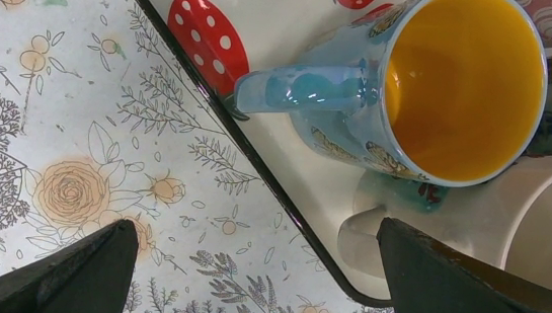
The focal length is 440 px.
The point at (x=225, y=109) appears at a camera distance of 10.3 in.
The camera's distance to the point at (x=198, y=37) comes out to 10.2 in.
The scene depth at the point at (x=465, y=89) is 9.5 in.
The point at (x=260, y=42) is at a depth of 10.8 in.
Comparing the point at (x=298, y=243) and the point at (x=463, y=80), the more distant object is the point at (x=298, y=243).
The distance from the camera to the point at (x=497, y=79) is 8.6 in.
